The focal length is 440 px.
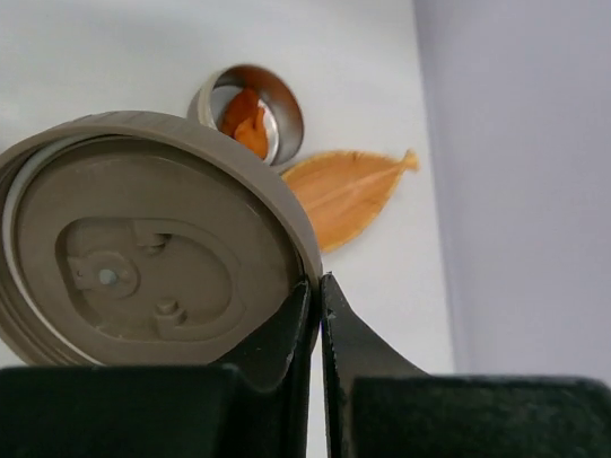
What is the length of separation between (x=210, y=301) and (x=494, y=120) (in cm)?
58.2

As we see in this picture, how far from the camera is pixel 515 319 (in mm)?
588

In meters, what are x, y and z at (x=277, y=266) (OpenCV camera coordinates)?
(-0.009, 0.013, 0.149)

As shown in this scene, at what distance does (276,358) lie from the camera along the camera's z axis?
8.7 cm

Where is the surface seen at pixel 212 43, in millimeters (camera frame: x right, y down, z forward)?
(-100, -201, 483)

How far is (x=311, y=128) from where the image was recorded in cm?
54.3

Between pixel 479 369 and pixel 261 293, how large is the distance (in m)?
0.581

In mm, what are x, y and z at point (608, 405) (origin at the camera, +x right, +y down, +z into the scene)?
(23, 14, 33)

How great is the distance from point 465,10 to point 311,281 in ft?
2.219

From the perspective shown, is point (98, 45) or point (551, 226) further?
point (551, 226)

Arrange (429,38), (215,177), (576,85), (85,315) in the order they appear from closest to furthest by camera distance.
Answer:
(215,177) < (85,315) < (576,85) < (429,38)

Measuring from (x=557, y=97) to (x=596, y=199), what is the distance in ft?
0.462

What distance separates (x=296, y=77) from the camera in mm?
543

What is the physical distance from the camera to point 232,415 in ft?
0.108

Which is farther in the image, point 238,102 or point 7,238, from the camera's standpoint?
point 238,102

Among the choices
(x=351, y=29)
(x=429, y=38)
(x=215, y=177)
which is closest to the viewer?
(x=215, y=177)

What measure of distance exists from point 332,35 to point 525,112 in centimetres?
28.0

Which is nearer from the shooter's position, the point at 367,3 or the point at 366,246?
the point at 366,246

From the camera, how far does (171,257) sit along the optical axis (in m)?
0.153

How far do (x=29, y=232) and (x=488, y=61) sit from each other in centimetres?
64.6

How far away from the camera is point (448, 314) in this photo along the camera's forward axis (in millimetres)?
641

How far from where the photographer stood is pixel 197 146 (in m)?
0.128

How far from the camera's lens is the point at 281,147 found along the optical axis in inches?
19.61
